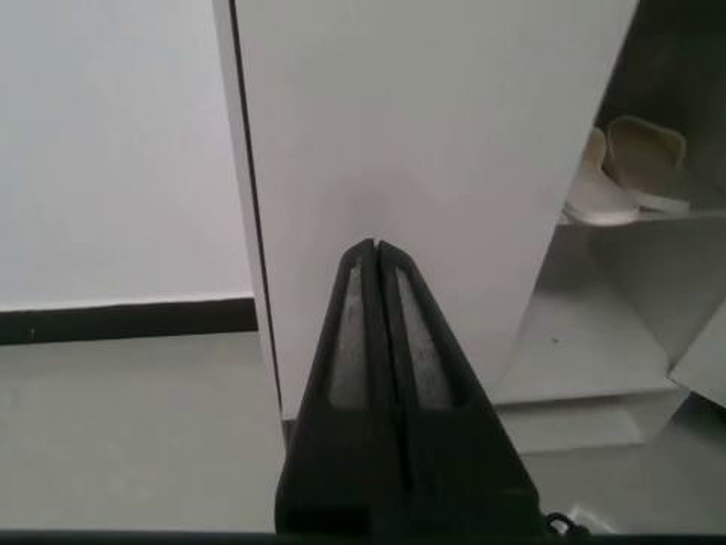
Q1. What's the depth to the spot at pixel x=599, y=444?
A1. Depth: 31.0 inches.

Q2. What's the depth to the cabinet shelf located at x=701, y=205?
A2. Depth: 23.2 inches.

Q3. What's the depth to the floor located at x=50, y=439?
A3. Depth: 29.5 inches.

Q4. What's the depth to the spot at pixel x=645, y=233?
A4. Depth: 30.4 inches.

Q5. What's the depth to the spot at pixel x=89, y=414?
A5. Depth: 30.8 inches.

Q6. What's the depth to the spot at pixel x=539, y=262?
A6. Depth: 19.6 inches.

